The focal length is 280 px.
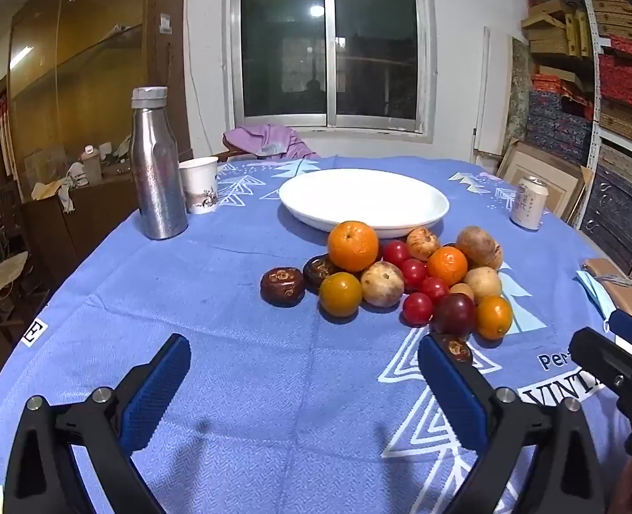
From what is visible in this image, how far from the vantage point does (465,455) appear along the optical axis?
12.1 centimetres

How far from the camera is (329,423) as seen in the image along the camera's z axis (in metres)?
0.16

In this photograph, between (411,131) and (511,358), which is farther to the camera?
(411,131)

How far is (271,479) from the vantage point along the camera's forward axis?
122 mm

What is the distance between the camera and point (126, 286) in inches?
11.64

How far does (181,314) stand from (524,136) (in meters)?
1.83

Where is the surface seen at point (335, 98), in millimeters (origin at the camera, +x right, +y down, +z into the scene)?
(124, -946, 1460)

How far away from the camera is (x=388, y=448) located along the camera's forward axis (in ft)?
0.45

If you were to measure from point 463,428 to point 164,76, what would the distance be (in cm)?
158.6

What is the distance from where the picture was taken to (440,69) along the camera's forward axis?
121.3 cm

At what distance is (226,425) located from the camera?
0.15 m

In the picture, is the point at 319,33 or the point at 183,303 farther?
the point at 319,33

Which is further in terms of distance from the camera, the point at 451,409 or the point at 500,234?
the point at 500,234

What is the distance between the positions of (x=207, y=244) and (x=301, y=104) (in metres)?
1.41

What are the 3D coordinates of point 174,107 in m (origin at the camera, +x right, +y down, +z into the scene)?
(-0.760, -0.821, 1.211)

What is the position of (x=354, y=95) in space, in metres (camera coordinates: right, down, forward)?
(0.240, -0.957, 1.443)

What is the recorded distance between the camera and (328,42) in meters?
1.27

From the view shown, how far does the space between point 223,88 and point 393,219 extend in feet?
4.58

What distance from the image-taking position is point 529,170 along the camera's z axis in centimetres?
107.1

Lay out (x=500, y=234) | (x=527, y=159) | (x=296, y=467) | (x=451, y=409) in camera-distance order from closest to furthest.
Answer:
(x=451, y=409)
(x=296, y=467)
(x=500, y=234)
(x=527, y=159)

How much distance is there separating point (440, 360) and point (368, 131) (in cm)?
162.0

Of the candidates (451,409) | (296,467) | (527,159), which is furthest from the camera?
(527,159)

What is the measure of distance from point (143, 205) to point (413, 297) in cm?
36.6
